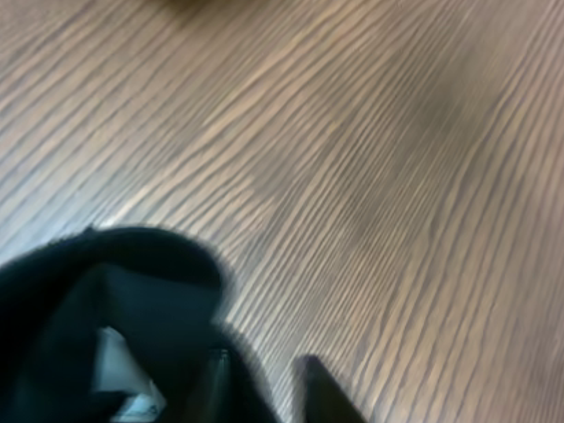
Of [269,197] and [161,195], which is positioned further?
[269,197]

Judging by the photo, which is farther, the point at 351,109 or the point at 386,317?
the point at 351,109

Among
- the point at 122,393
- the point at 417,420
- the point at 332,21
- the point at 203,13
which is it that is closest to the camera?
the point at 122,393

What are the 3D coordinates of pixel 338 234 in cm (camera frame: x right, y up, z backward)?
(3.7, -1.5, -29.5)

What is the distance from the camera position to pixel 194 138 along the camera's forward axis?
290 millimetres

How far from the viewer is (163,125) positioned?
0.940 feet

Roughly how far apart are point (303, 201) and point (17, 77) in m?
0.196

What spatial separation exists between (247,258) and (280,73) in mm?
145

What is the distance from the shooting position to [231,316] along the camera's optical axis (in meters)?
0.254

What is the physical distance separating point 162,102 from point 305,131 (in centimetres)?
10.0

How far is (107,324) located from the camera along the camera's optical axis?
0.709 ft

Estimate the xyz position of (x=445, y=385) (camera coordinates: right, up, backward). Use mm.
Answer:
(101, -107, -278)

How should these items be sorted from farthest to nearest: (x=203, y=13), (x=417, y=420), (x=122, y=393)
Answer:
(x=203, y=13)
(x=417, y=420)
(x=122, y=393)

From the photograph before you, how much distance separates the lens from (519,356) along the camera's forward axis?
0.301 meters

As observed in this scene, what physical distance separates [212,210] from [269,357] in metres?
0.094

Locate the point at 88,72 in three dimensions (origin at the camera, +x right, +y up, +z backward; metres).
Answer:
(-0.126, 0.091, -0.285)

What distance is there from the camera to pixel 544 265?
33.7 centimetres

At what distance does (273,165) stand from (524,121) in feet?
0.779

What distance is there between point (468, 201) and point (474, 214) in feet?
0.037

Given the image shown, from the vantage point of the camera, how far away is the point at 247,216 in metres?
0.280

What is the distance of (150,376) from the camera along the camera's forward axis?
0.217m

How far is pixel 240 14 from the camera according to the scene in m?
0.341

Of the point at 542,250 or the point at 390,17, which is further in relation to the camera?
the point at 390,17
